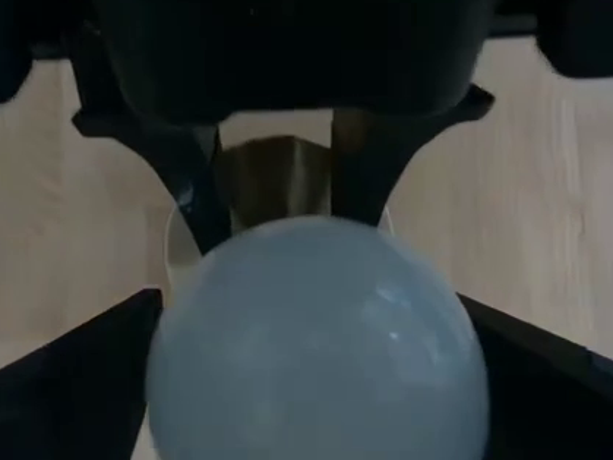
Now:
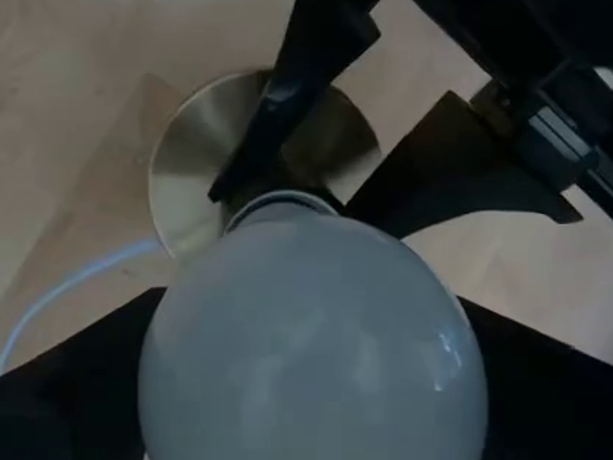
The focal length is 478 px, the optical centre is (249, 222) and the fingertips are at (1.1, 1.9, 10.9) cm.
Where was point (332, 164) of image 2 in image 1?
[319, 192]
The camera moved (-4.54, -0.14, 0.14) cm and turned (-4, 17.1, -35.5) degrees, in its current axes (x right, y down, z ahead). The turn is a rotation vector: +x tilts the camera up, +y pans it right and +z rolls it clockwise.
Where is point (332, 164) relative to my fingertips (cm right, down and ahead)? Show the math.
Same point in image 1: (319, 192)
Lens distortion: small
Without the rotation = (319, 192) rotated by (4, -17.1, 35.5) degrees = (199, 164)
Disparity in x = 199 - 332 = -133 px
Pixels from centre = 199 - 249 = -50 px
Depth = (focal length * move right - pixels from centre * move ahead) / disparity = (478 * (-4.54) - (-50) * 0.14) / (-133) = (-2170.12 - (-7)) / (-133) = -2163.12 / (-133) = 16.3 cm
Right of the camera = (x - centre x) * depth / focal length = (332 - 249) * 16.3 / 478 = 2.8 cm
Down from the camera = (y - centre y) * depth / focal length = (164 - 222) * 16.3 / 478 = -2.0 cm
Offset = (right, down, depth) - fingertips = (2.8, -2.0, 16.3) - (1.1, 1.9, 10.9) = (1.7, -3.9, 5.4) cm
Is that point where the fingertips would close? no
